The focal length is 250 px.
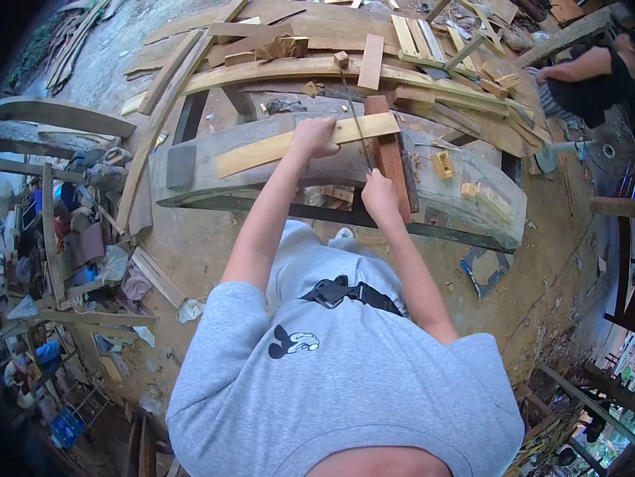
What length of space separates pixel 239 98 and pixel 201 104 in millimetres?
370

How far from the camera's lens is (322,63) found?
1.726 ft

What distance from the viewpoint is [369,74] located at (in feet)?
1.649

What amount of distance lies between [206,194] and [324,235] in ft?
2.719

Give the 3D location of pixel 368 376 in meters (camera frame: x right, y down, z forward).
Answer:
(0.043, 0.123, 0.189)

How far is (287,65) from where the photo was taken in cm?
52.4

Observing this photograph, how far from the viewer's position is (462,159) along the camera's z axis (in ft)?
1.707

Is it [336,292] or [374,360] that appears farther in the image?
[336,292]

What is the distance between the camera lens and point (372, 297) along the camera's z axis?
35.8 centimetres

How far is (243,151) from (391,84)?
429 mm

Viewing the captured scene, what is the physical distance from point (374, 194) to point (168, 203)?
0.486 meters

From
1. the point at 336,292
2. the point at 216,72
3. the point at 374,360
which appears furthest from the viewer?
the point at 216,72

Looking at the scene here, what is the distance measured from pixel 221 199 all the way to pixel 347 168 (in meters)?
0.308

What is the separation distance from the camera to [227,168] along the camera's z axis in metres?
0.435

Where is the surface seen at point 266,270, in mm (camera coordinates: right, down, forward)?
(-68, 42, 320)

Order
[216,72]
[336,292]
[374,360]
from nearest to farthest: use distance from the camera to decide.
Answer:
1. [374,360]
2. [336,292]
3. [216,72]

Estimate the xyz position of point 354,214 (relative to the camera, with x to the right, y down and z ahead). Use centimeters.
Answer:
(8.9, -5.7, 57.6)

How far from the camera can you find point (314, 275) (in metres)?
0.395

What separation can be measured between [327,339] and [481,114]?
0.783 meters

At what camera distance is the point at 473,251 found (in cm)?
132.3

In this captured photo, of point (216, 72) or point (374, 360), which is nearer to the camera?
point (374, 360)

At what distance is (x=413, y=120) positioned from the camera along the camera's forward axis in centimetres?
117.6
